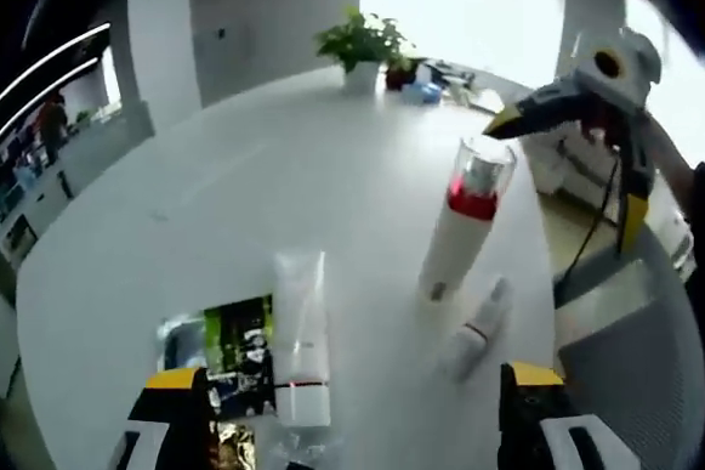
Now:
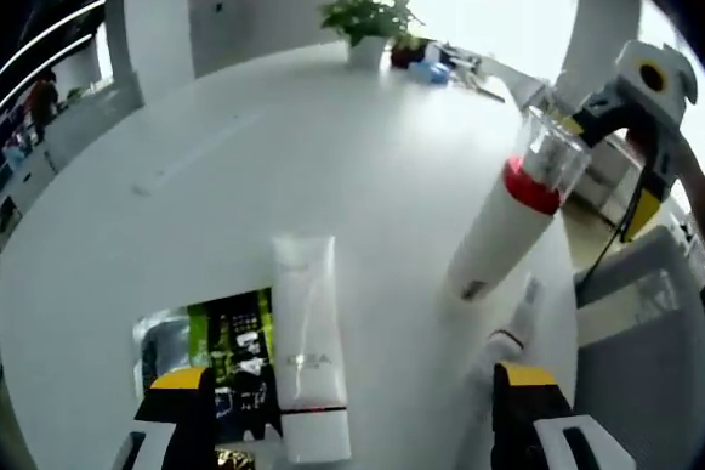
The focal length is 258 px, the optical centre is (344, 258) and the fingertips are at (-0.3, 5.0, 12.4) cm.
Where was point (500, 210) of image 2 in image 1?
[444, 222]
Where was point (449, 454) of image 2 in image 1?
[421, 432]
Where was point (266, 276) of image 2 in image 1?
[268, 285]
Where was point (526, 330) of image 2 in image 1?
[490, 325]
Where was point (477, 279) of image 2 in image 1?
[440, 282]
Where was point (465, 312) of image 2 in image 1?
[434, 311]
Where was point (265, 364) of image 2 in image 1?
[266, 354]
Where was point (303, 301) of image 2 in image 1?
[296, 302]
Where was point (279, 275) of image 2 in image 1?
[277, 283]
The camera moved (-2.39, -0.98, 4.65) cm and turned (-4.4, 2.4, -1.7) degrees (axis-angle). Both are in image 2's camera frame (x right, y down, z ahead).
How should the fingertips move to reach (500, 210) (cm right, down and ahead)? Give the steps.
In image 1: (444, 222)
Lens distortion: too large to triangulate
Depth by eye ≈ 13.0 cm
Right of the camera ≈ 9.2 cm
Down from the camera ≈ -2.8 cm
Offset = (right, down, depth) - fingertips = (9.2, -2.8, 13.0) - (-0.3, 5.0, 12.4) = (9.5, -7.8, 0.6) cm
Between the fingers? no
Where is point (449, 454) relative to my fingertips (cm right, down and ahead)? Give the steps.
In image 1: (421, 432)
Lens distortion: too large to triangulate
Depth by eye ≈ 13.4 cm
Right of the camera ≈ 7.5 cm
Down from the camera ≈ 14.1 cm
Offset = (right, down, depth) - fingertips = (7.5, 14.1, 13.4) - (-0.3, 5.0, 12.4) = (7.8, 9.1, 1.0) cm
Between the fingers? no
